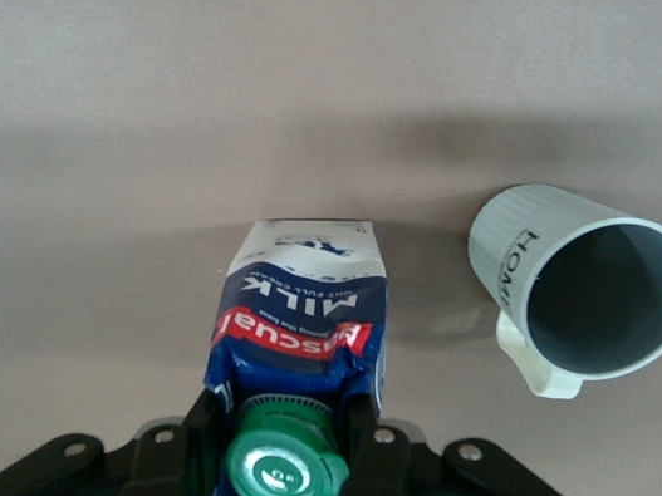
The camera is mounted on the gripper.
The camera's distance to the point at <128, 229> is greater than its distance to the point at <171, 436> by 19.5 cm.
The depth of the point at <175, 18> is 27.3 cm.
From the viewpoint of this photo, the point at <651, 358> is 24.1 cm away.
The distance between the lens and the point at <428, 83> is 28.8 cm.
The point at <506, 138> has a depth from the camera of 29.9 cm.
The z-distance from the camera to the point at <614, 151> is 30.3 cm.
